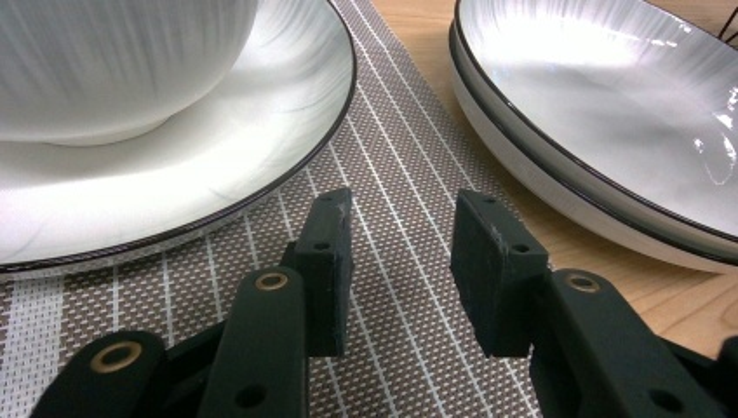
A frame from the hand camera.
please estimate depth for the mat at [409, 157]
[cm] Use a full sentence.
From where the picture was taken, the mat at [409, 157] is about 15.9 cm away.
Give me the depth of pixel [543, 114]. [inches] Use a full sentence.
Pixel [543, 114] appears at a camera distance of 7.1 in.
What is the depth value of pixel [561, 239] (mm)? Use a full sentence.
The camera sees pixel [561, 239] at a depth of 148 mm.
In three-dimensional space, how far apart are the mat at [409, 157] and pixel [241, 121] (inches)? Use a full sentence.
Measured in 3D, the distance from the mat at [409, 157] to pixel [241, 121] is 2.7 in.
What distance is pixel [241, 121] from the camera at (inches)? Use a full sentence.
Pixel [241, 121] is at a depth of 5.6 in.
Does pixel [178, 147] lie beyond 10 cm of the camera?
Yes
